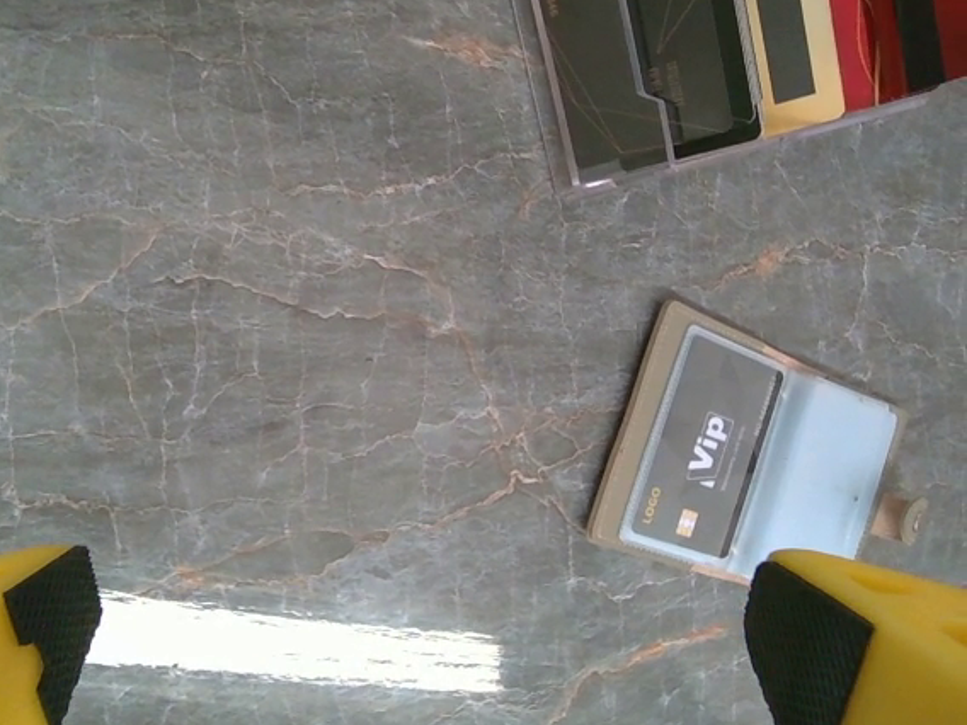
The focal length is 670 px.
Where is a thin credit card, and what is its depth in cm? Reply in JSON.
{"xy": [703, 458], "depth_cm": 28.1}
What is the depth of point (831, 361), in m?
0.315
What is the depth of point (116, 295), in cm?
21.1
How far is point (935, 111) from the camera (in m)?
0.328
